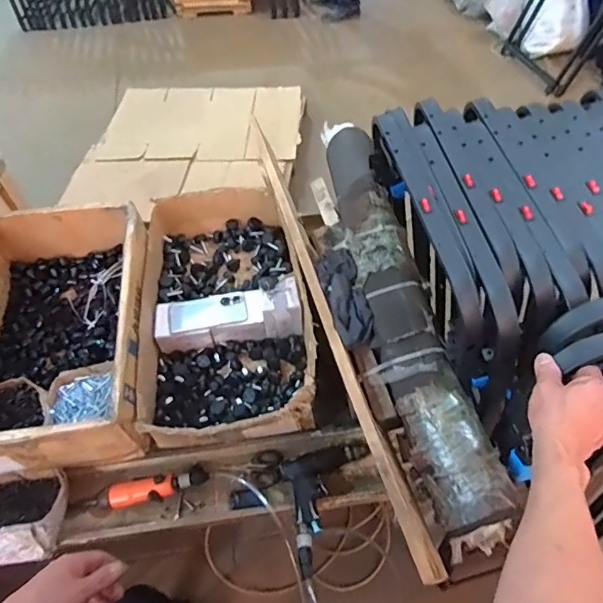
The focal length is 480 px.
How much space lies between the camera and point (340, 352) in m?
0.851

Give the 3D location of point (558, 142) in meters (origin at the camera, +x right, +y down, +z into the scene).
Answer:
(0.457, -0.282, 0.853)

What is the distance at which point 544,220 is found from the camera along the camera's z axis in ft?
2.465

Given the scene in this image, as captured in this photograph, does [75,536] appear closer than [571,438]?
No

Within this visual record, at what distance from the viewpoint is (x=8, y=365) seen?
1034 millimetres

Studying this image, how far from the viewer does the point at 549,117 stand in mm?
910

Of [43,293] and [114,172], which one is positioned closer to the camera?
[43,293]

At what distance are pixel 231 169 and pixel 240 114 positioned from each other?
32.4cm

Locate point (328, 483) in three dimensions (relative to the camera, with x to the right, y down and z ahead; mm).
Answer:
(52, 358, 942)

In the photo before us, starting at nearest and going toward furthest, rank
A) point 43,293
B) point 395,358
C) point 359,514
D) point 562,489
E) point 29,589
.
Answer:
point 562,489, point 29,589, point 395,358, point 43,293, point 359,514

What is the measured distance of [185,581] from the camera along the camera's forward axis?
56.27 inches

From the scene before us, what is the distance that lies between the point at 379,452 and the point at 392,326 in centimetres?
22.4

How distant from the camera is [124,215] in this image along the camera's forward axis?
1.093m

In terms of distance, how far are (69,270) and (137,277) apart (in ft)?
0.949

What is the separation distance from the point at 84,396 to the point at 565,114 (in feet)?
3.477

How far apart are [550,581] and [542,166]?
25.55 inches

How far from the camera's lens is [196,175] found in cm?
237.1

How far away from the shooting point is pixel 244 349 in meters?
1.043

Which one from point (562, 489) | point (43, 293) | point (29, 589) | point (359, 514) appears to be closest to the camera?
point (562, 489)

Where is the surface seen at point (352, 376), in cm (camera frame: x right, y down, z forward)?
(8.5, 12.6, 80.6)

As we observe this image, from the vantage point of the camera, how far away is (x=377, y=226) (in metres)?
1.001

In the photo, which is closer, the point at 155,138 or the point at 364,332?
the point at 364,332

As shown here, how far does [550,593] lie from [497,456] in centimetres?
33.1
